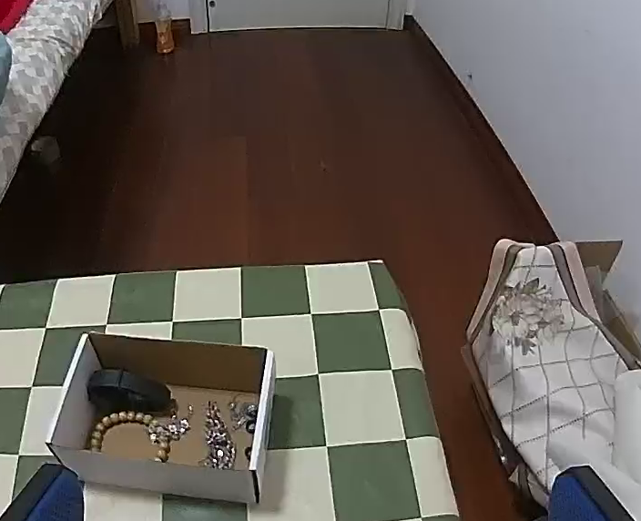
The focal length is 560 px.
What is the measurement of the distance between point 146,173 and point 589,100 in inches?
46.39

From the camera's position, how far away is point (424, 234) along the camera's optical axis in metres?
1.406

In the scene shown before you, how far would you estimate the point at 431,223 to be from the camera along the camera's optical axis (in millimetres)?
1440

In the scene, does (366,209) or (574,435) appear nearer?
(574,435)

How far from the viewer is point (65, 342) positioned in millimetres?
568

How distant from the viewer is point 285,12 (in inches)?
90.59

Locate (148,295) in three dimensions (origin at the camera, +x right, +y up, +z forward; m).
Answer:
(-0.196, -0.038, 0.622)

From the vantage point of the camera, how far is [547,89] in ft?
4.208

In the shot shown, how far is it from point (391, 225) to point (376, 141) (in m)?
0.397

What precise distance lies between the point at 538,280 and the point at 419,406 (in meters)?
0.452

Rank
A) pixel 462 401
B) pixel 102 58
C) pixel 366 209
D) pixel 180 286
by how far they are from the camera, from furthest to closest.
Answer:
1. pixel 102 58
2. pixel 366 209
3. pixel 462 401
4. pixel 180 286

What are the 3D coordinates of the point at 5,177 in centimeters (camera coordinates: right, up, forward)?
(-54.8, 15.5, 86.5)

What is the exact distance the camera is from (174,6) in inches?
86.55

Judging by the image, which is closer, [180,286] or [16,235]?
[180,286]

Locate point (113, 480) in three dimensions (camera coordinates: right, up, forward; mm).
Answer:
(-184, -191, 445)

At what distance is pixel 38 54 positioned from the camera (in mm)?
1123

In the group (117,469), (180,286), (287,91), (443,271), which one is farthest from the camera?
(287,91)

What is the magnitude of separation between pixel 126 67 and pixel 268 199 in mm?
1071

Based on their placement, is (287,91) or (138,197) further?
(287,91)

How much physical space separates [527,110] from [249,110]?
2.921 ft

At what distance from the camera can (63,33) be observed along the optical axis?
1246 millimetres

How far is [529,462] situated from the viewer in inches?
30.01

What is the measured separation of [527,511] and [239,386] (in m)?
0.664
